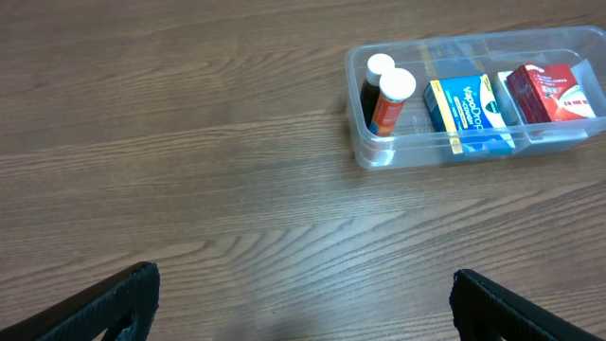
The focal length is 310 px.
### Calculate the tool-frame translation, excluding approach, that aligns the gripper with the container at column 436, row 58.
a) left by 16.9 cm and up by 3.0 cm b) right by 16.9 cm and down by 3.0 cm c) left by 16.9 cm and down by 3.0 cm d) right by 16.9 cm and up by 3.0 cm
d

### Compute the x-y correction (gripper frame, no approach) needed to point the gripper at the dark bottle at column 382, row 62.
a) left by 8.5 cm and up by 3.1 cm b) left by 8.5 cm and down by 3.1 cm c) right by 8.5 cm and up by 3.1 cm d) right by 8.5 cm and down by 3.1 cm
c

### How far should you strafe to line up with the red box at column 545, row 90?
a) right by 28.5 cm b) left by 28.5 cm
a

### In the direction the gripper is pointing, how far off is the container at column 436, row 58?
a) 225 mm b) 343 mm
b

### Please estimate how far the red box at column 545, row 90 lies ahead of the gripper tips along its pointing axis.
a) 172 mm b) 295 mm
b

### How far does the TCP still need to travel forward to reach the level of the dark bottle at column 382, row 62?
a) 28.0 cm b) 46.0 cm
a

